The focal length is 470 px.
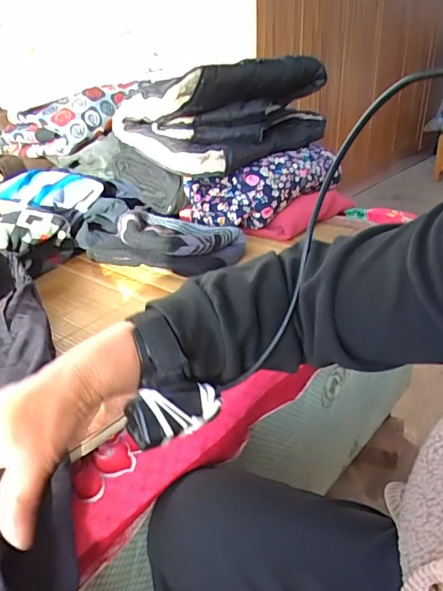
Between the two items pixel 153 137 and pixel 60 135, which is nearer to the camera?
pixel 153 137

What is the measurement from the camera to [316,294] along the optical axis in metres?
0.34

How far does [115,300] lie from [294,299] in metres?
0.35

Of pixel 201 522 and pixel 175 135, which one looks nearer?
pixel 201 522

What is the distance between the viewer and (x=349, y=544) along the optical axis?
0.38 meters

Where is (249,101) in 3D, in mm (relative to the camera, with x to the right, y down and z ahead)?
(48, -334, 808)

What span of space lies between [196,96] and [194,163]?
0.11 meters

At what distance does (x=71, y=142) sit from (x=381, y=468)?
0.93m

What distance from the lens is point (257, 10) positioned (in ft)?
5.74

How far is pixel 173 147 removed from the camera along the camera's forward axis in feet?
2.71

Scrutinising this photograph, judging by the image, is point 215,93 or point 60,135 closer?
point 215,93

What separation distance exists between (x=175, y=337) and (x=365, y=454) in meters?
0.82

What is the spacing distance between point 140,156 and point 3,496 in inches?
27.55

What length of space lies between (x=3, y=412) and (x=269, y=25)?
195.0 cm

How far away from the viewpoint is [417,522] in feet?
0.91

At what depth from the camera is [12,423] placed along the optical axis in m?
0.28

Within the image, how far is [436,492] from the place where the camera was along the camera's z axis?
272 millimetres

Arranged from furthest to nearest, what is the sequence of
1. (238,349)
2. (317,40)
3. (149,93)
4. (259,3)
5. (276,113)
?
(317,40)
(259,3)
(276,113)
(149,93)
(238,349)

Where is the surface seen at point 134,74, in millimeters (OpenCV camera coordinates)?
(-234, -593, 1256)

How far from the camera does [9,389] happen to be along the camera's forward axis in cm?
30.0

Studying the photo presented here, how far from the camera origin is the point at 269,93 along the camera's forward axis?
2.768ft

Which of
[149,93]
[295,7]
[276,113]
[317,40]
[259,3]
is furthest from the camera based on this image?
[317,40]

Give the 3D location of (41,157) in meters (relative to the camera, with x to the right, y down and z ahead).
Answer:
(-0.391, -0.298, 1.014)
